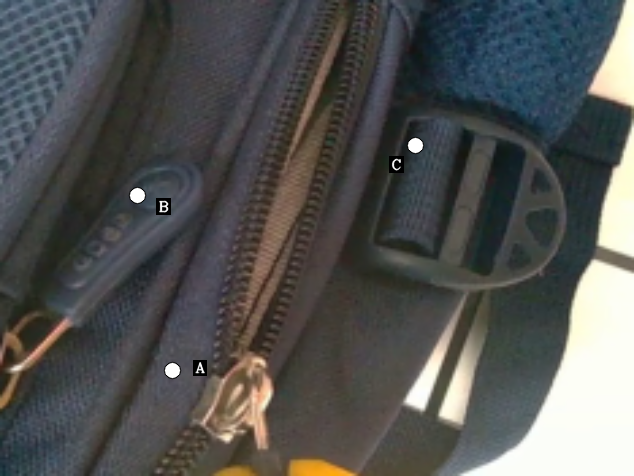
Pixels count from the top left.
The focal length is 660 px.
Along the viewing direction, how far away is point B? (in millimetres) 96
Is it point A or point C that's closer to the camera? point A
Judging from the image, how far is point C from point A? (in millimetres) 61
